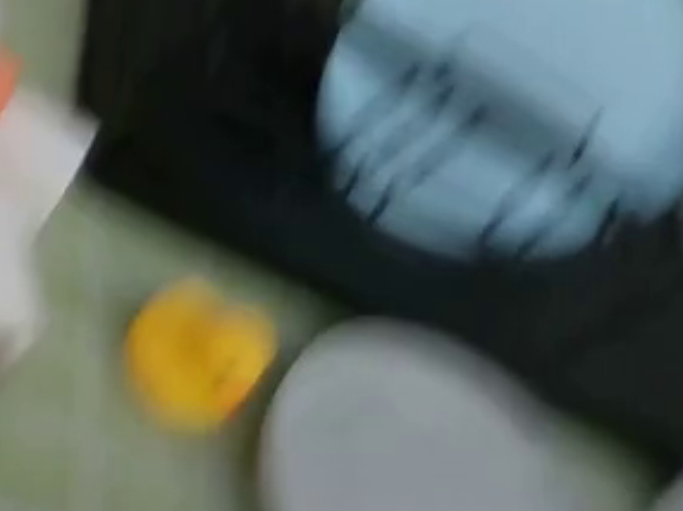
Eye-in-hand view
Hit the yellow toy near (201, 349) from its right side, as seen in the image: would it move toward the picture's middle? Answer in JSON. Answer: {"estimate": "no"}
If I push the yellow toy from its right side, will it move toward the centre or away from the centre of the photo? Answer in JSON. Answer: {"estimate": "away from the centre"}
